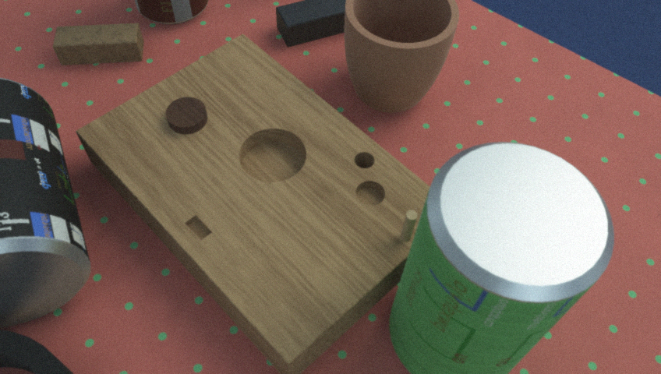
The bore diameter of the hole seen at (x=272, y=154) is 4 cm.
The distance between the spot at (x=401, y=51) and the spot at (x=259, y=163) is 10 cm.
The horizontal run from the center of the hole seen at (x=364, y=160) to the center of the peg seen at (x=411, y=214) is 5 cm.
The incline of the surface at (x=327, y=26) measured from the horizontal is 90 degrees.
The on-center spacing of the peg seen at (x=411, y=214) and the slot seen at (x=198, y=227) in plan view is 11 cm.
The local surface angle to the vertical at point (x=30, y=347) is 90 degrees.
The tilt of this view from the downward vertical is 34 degrees.
